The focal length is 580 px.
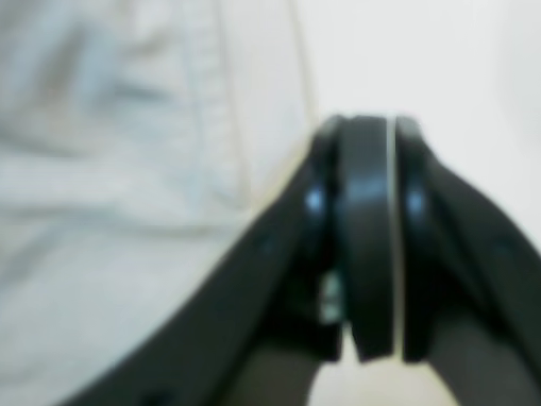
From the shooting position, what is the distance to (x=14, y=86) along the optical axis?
5.58 inches

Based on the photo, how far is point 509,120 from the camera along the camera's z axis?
18.7cm

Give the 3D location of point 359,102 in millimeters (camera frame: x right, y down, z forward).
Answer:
(26, -29, 167)

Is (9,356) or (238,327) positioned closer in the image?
(238,327)

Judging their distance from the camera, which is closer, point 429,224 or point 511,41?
point 429,224

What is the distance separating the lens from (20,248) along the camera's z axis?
0.15 meters

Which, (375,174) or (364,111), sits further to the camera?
(364,111)

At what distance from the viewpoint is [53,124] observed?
5.76 inches

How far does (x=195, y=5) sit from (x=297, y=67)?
0.03m

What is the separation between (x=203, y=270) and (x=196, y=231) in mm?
12

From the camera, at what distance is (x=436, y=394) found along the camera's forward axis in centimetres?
21.6

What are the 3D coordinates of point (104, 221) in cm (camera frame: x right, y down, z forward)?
(-4.0, 0.5, 15.5)

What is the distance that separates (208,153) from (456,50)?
0.08 metres

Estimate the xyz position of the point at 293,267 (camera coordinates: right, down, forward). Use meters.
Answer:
(0.004, 0.009, 0.083)

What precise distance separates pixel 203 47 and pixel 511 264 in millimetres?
103

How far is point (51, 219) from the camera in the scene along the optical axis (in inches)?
5.97

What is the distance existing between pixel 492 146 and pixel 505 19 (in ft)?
0.14

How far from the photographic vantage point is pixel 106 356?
0.17 metres

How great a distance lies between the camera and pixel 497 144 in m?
0.19

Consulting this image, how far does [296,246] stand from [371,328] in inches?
0.83

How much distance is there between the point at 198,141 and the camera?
0.16 m
